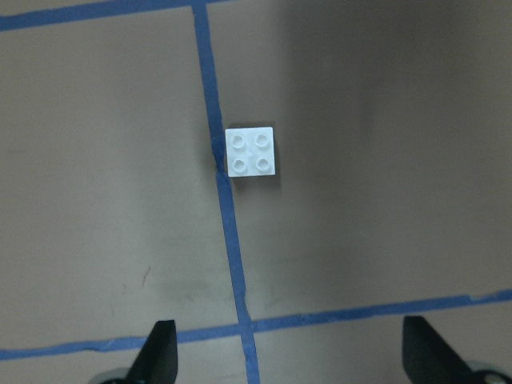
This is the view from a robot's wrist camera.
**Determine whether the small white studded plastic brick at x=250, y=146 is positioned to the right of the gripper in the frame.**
nope

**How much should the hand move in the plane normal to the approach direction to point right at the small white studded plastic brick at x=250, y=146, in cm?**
In the gripper's frame, pointing the fingers straight at the small white studded plastic brick at x=250, y=146 calls for a shift of 2 cm left and 8 cm up.

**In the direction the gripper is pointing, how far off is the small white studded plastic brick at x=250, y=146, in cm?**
The small white studded plastic brick at x=250, y=146: 10 cm.

